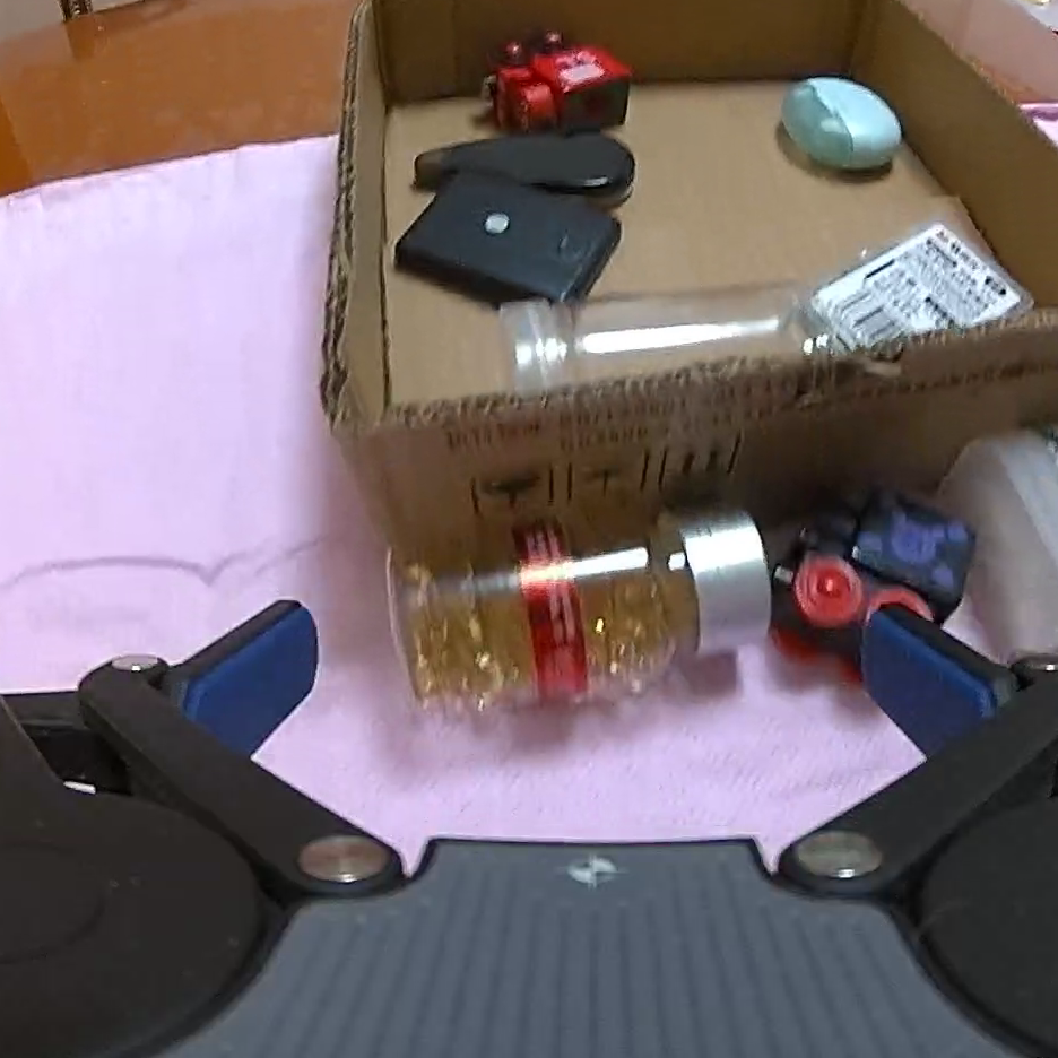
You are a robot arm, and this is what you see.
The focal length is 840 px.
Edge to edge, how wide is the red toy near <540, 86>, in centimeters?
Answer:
6.1 cm
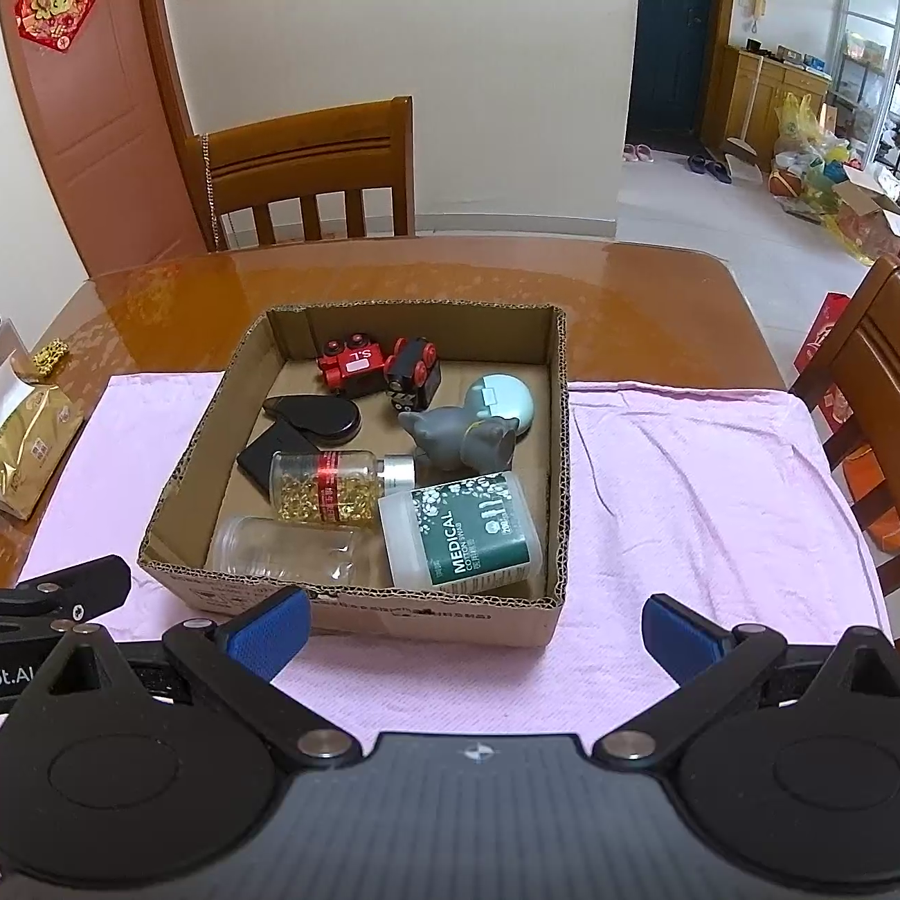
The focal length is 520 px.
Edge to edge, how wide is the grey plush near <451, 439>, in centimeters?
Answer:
4.1 cm
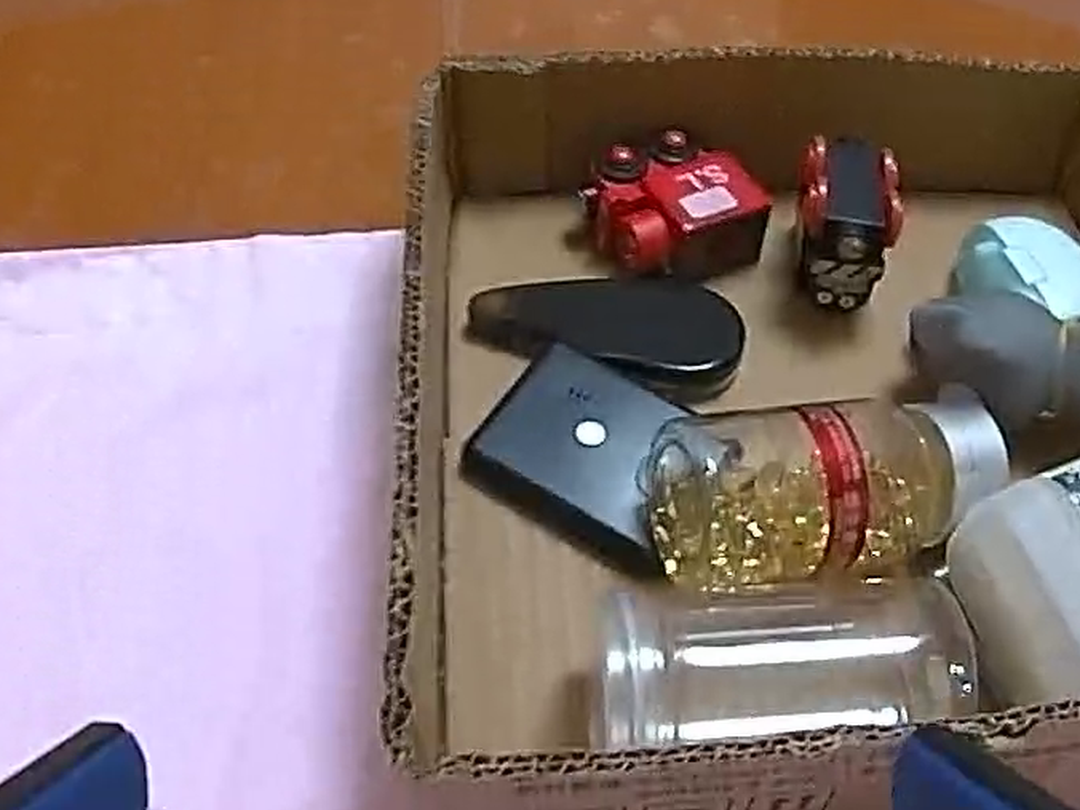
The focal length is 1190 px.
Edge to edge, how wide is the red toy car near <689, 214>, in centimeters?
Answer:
6.2 cm
